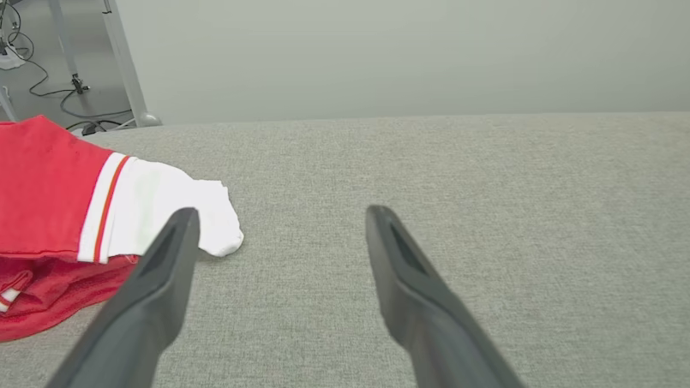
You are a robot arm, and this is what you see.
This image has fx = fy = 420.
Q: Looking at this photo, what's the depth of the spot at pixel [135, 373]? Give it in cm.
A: Roughly 6.4 cm.
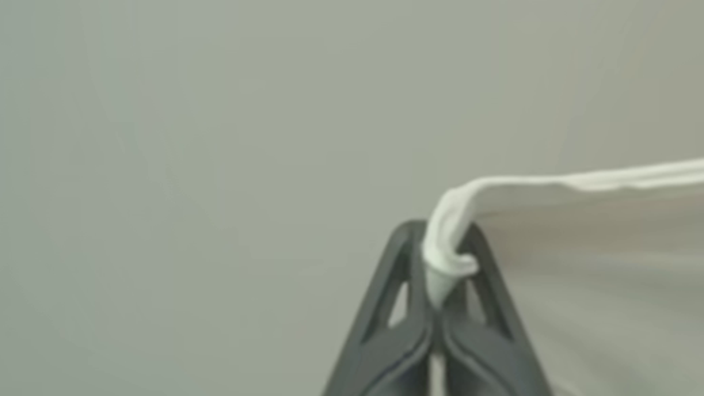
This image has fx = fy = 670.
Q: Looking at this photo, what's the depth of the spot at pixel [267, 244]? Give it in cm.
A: Roughly 39.9 cm.
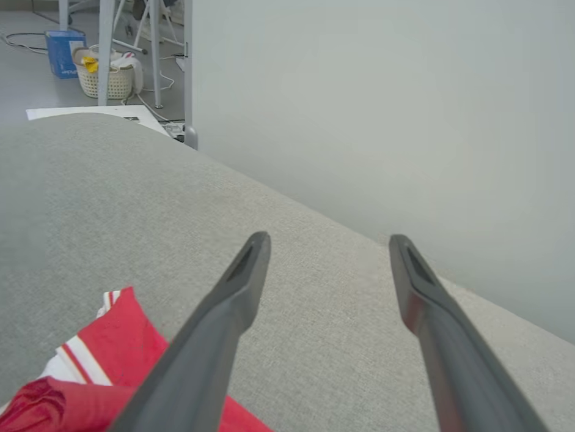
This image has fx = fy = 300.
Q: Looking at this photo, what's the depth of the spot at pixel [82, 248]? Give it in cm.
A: Roughly 31.8 cm.
